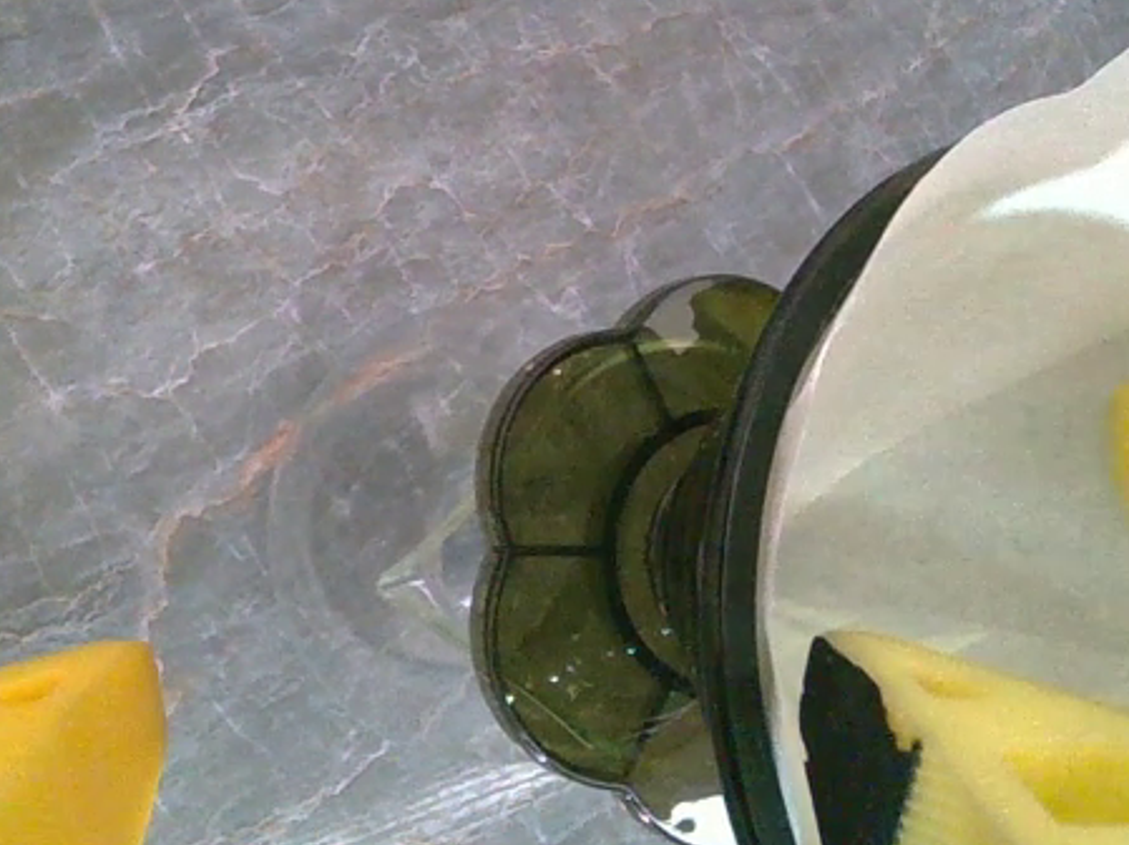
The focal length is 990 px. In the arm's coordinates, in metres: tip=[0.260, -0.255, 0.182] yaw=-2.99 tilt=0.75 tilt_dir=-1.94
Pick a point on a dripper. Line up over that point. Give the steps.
Dripper: at (594, 546)
Where the gripper would land: (205, 574)
Gap right in the picture: about 0.043 m
Gap up in the picture: about 0.011 m
Picture right, in the arm's axes = (cos(yaw), sin(yaw)) = (cos(-2.99), sin(-2.99)) = (-0.989, -0.151)
Picture up, in the arm's axes = (-sin(yaw), cos(yaw)) = (0.151, -0.989)
Move = gap right * picture right + gap up * picture up = 0.043 * (-0.989, -0.151) + 0.011 * (0.151, -0.989) = (-0.041, -0.017) m
New position = tip + move = (0.260, -0.255) + (-0.041, -0.017) = (0.219, -0.272) m
Length of the move = sqrt((-0.041)^2 + (-0.017)^2) = 0.044 m
Lined up before moving (within 0.02 m)? 0.044 >= 0.02, so no
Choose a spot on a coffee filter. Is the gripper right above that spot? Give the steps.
Coffee filter: at (984, 345)
Where the gripper would land: (205, 574)
Gap right in the picture: about 0.065 m
Gap up in the picture: about 0.036 m
Picture right, in the arm's axes = (cos(yaw), sin(yaw)) = (cos(-2.99), sin(-2.99)) = (-0.989, -0.151)
Picture up, in the arm's axes = (-sin(yaw), cos(yaw)) = (0.151, -0.989)
Move = gap right * picture right + gap up * picture up = 0.065 * (-0.989, -0.151) + 0.036 * (0.151, -0.989) = (-0.059, -0.045) m
New position = tip + move = (0.260, -0.255) + (-0.059, -0.045) = (0.201, -0.300) m
Length of the move = sqrt((-0.059)^2 + (-0.045)^2) = 0.074 m
Lined up (within 0.02 m)? 0.074 >= 0.02, so no
